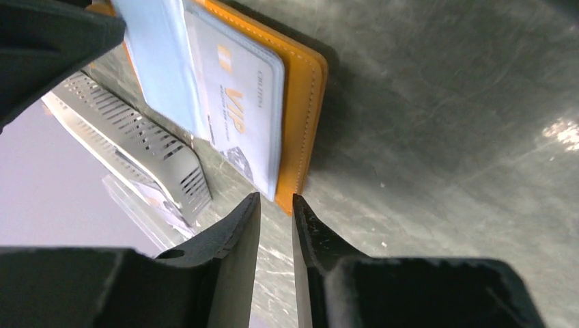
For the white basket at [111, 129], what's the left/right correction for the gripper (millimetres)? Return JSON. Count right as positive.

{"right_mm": -144}

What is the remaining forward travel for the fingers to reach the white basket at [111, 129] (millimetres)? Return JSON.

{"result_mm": 98}

